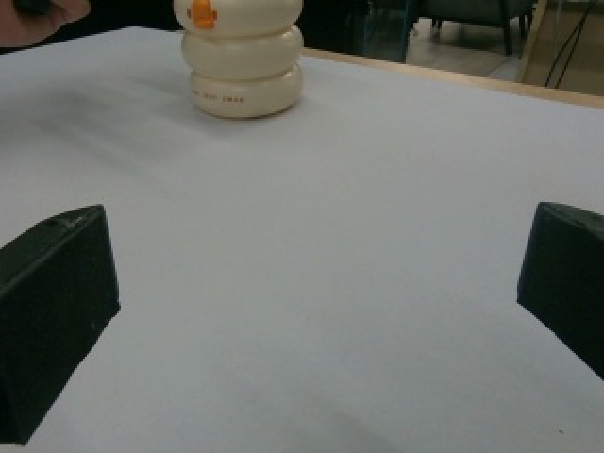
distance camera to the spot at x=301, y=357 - 16cm
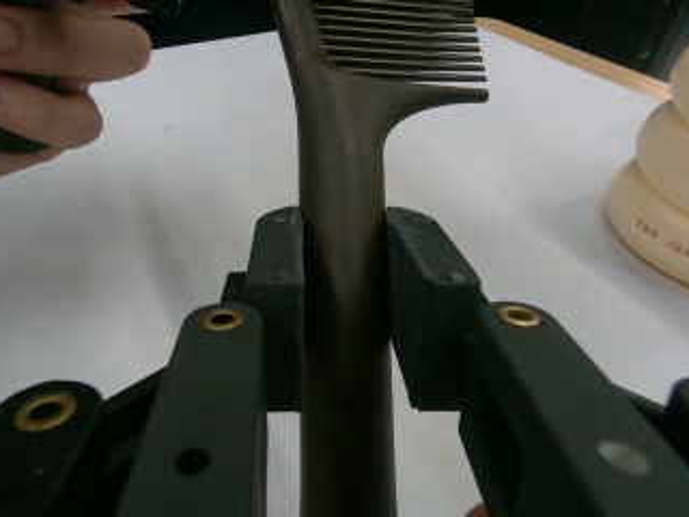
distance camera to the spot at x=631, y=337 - 21cm
